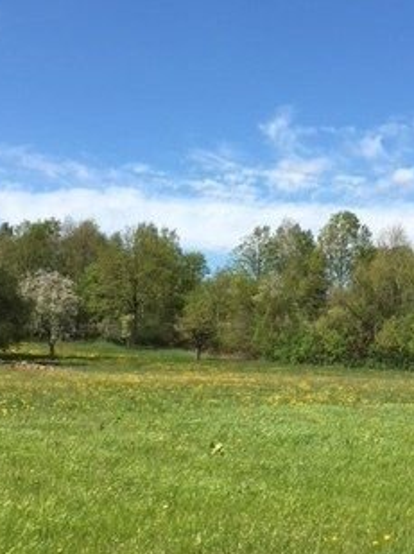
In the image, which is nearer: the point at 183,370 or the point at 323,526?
the point at 323,526

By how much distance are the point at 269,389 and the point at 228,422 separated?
20.1 m

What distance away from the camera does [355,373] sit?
71.8m

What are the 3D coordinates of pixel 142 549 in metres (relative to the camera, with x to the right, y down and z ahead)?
(-0.60, 2.55, 8.15)

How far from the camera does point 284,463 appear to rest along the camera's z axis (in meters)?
14.1

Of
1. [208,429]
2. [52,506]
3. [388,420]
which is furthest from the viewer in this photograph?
[388,420]

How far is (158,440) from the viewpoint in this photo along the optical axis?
54.5 ft

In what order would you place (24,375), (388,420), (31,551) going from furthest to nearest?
(24,375) > (388,420) > (31,551)

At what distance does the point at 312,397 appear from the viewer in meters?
35.5

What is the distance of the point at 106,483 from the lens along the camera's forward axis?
11614 millimetres

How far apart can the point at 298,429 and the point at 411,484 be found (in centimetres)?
756

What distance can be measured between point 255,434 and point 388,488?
688 cm

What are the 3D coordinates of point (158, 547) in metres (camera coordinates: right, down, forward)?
(-0.45, 2.56, 8.21)

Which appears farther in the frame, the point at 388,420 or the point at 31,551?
the point at 388,420

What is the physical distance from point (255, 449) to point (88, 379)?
28.3 m

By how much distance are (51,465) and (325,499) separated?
168 inches

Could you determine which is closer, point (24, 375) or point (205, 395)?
point (205, 395)

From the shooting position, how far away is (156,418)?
2202 cm

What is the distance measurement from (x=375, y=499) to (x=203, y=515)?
2.54 metres

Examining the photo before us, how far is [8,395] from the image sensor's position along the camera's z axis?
29.5m

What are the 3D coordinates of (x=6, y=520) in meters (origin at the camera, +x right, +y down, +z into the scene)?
(-2.00, 2.45, 8.88)

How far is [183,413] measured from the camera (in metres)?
24.4

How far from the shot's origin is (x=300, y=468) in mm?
13493
